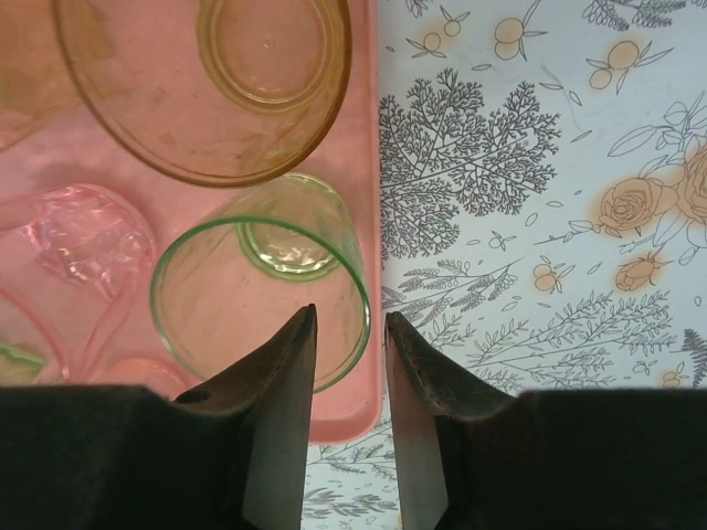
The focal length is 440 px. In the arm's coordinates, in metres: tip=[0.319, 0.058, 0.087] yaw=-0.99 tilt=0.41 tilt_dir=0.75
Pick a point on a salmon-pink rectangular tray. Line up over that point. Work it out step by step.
Salmon-pink rectangular tray: pixel (72, 151)
Going straight down, the gripper lands at: (363, 237)
Offset right in the picture ≈ -0.136 m
Offset up in the picture ≈ 0.041 m
Picture right, in the arm's axes = (cos(yaw), sin(yaw)) = (cos(-0.99), sin(-0.99)) = (0.549, -0.836)
Picture up, in the arm's axes = (-sin(yaw), cos(yaw)) = (0.836, 0.549)
Move = offset right × picture right + offset up × picture up = -0.136 × (0.549, -0.836) + 0.041 × (0.836, 0.549) = (-0.040, 0.136) m
Target = tip + move = (0.319, 0.058) + (-0.040, 0.136) = (0.279, 0.194) m
Distance to move = √((-0.040)² + 0.136²) = 0.142 m
Already lined up (within 0.02 m)? 0.142 ≥ 0.02, so no
